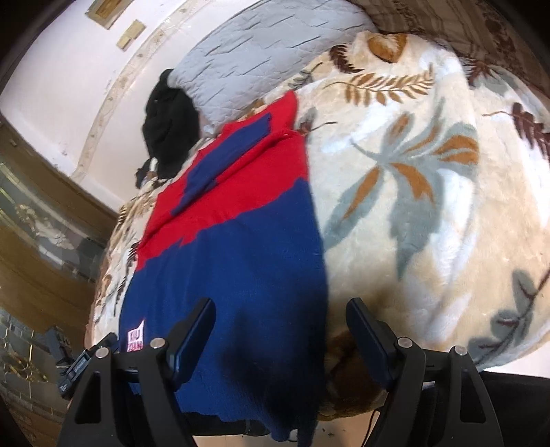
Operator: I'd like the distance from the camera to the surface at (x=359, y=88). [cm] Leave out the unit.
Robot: 23.3
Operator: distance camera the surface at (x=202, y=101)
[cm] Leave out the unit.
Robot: 45.0
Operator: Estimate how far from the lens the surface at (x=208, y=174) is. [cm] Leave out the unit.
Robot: 33.0
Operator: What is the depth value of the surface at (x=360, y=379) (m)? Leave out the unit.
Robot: 0.091
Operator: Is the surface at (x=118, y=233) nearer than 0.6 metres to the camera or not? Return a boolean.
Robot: False
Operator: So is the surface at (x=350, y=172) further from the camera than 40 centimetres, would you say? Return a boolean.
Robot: False
